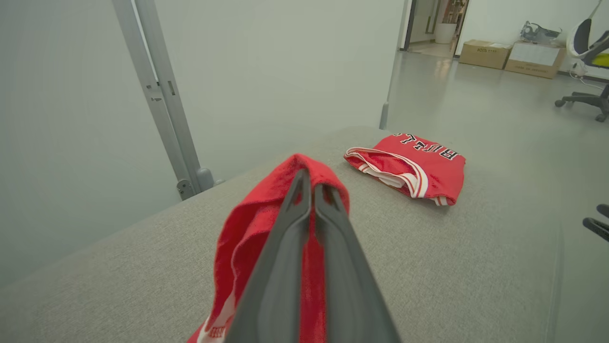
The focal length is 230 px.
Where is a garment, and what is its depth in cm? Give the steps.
Pixel: (417, 166)
Endpoints: (360, 147), (462, 183)
Apparent size = √((462 − 360)² + (183 − 147)²) = 108 px
Real size ≈ 17.0 cm
Distance from the camera = focal length × real size / apparent size = 230 × 17.0 / 108 = 36.2 cm
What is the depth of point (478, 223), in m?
0.331
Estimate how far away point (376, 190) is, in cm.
37.6
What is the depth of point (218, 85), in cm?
51.9
